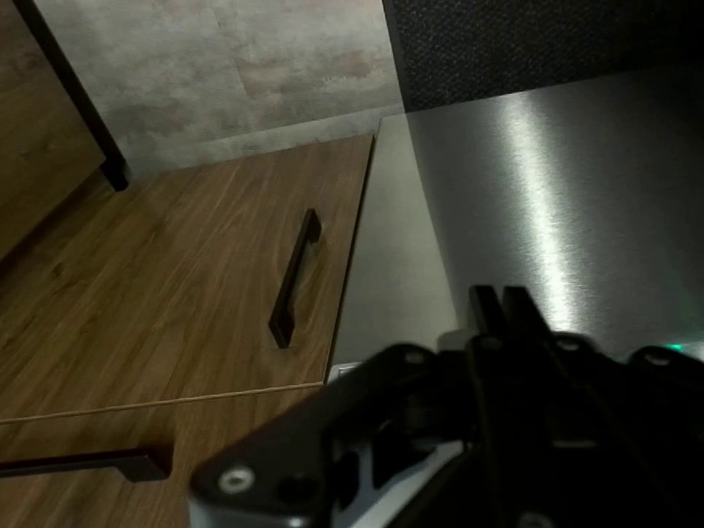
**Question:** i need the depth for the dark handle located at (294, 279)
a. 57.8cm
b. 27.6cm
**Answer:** a

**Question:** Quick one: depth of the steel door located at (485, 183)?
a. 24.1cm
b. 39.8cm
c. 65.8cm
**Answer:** c

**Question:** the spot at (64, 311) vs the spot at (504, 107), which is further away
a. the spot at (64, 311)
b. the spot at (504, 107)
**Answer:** b

